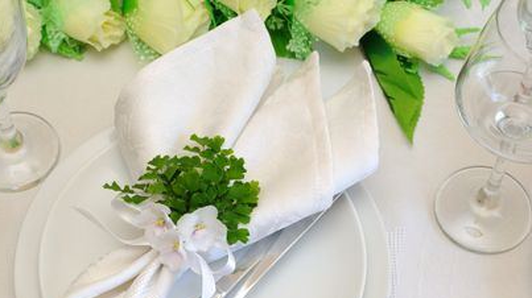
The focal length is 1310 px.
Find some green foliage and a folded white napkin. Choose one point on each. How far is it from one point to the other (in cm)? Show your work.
Green foliage: pixel (198, 185), depth ≈ 90.5 cm
Folded white napkin: pixel (255, 132), depth ≈ 96.9 cm
Gap in the image plane ≈ 5.9 cm
Depth gap = 96.9 - 90.5 = 6.4 cm
Straight-line distance = √(gap in the image plane² + depth gap²) = √(5.9² + 6.4²) = 8.7 cm
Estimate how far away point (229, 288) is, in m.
0.927
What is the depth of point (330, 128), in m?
0.957
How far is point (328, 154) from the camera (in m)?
0.930
